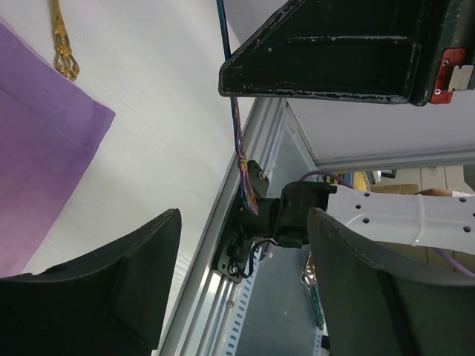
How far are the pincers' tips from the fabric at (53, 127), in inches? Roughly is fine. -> about 8 inches
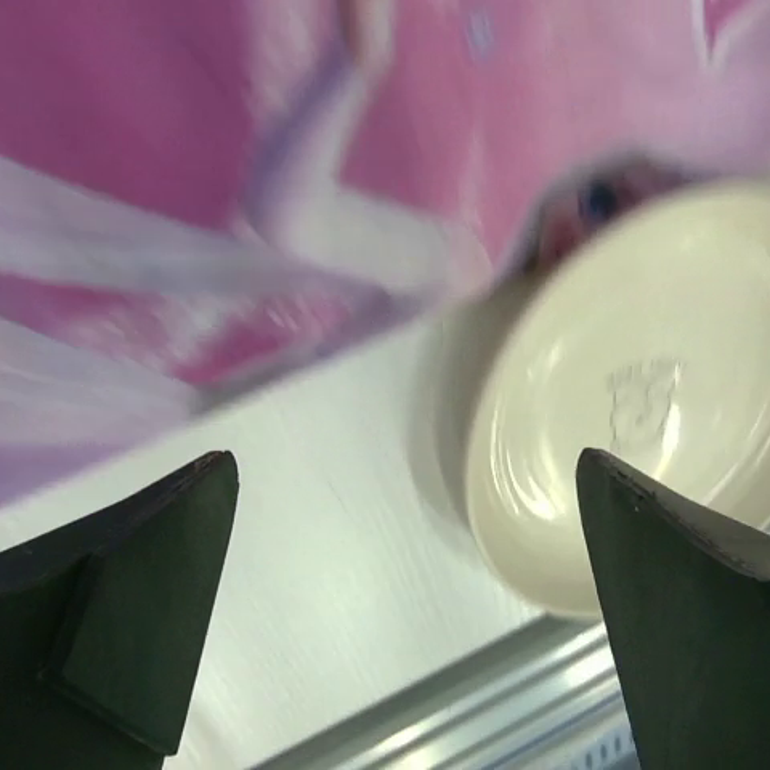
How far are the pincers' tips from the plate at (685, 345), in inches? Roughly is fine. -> about 8 inches
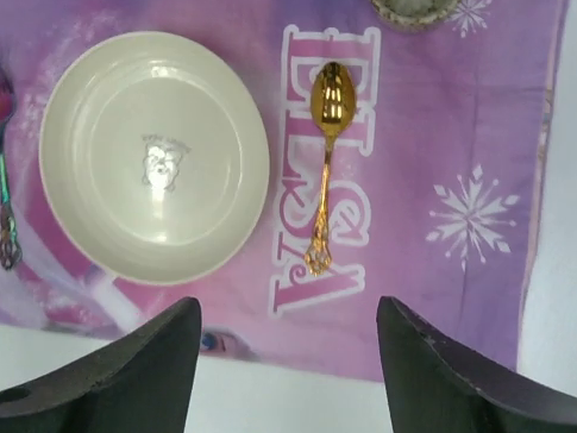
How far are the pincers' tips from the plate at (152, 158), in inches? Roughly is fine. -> about 11 inches
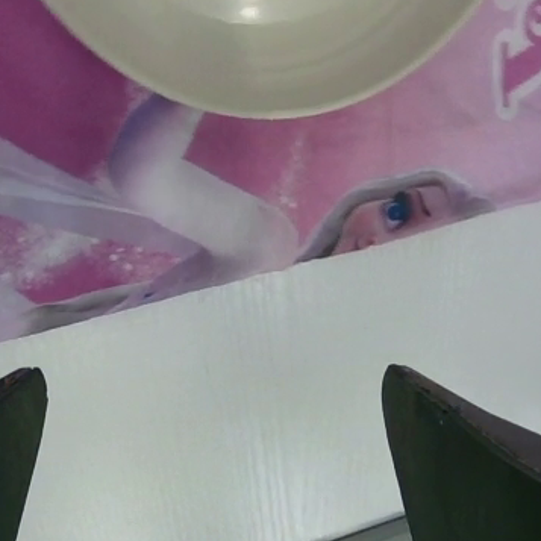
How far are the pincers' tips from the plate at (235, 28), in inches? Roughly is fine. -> about 5 inches
